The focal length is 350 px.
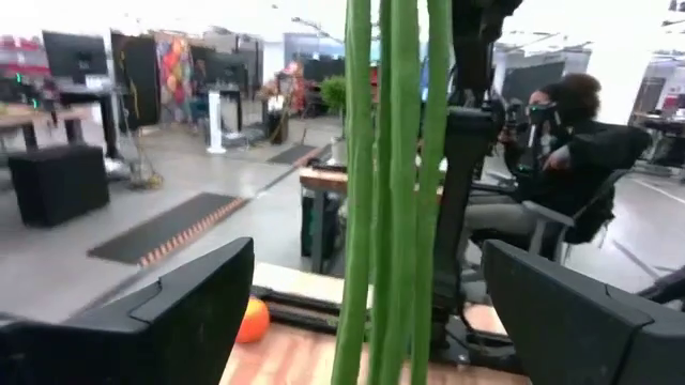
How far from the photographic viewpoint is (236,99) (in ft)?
18.639

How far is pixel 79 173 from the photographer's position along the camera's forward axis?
2854 millimetres

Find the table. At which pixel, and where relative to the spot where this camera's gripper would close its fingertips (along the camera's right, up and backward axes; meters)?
(305, 358), offset (-0.075, -0.254, -0.467)

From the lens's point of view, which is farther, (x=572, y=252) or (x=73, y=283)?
(x=572, y=252)

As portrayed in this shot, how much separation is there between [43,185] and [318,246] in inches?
89.11

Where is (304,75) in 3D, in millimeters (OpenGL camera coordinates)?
(-644, 1924, -5550)

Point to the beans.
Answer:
(391, 193)

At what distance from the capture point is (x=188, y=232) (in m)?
2.826

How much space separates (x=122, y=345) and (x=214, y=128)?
5796 mm

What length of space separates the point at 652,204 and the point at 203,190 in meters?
5.480

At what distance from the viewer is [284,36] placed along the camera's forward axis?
5348 millimetres

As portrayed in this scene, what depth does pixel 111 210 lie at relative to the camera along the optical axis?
3114mm

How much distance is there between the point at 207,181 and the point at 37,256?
1863mm

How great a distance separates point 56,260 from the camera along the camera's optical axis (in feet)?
7.627

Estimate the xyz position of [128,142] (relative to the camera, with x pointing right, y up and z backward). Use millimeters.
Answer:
(-2840, 693, -4528)

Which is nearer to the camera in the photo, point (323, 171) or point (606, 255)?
point (323, 171)

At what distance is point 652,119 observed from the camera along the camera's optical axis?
471.4 centimetres

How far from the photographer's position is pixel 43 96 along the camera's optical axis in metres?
3.139
